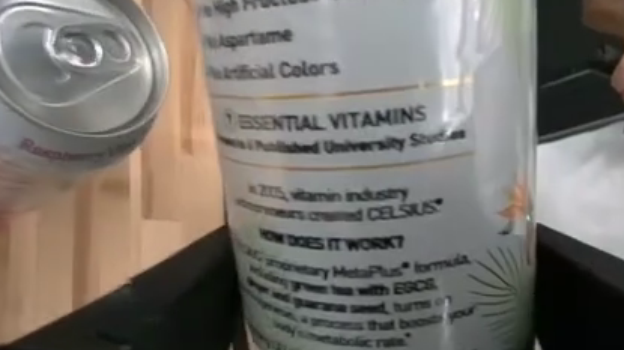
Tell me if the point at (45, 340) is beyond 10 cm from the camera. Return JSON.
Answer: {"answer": false}
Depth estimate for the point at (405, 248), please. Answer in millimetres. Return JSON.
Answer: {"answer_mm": 72}
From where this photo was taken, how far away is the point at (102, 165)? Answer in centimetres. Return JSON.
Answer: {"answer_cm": 14.7}
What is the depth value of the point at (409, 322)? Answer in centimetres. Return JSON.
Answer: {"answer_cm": 7.4}
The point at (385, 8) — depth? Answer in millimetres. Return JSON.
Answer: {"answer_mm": 63}
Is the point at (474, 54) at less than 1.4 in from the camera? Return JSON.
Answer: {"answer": false}
